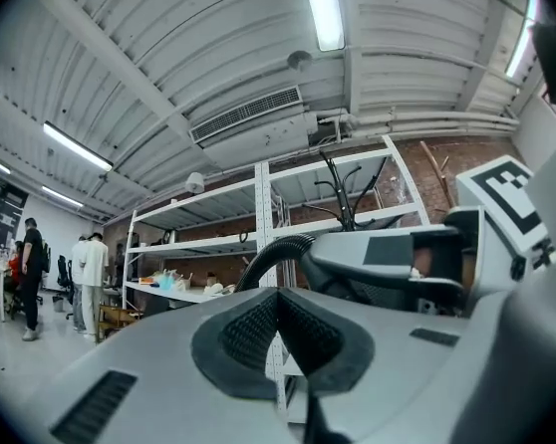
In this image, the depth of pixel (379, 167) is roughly 108 cm.
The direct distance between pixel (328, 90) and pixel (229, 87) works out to 112 cm.
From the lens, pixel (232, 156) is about 184 cm away.
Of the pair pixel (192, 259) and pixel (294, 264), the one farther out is pixel (192, 259).
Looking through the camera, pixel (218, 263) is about 182 cm away.
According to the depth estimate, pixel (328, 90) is 133 cm from the camera.
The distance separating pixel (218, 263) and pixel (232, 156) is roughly 140 cm.
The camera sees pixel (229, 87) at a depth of 122 cm.
